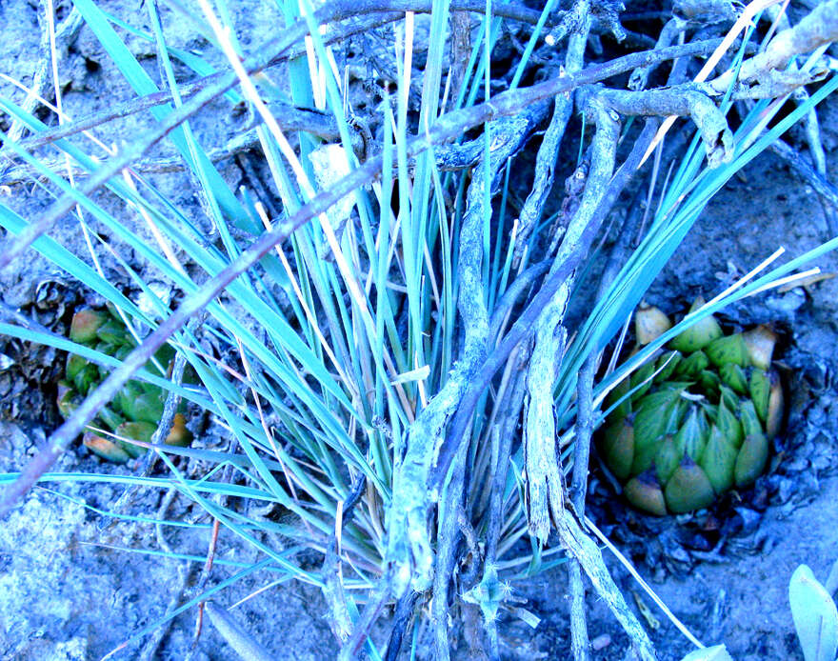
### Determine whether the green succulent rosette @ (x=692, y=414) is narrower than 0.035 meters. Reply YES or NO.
NO

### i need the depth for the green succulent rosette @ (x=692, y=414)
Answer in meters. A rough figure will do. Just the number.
0.25

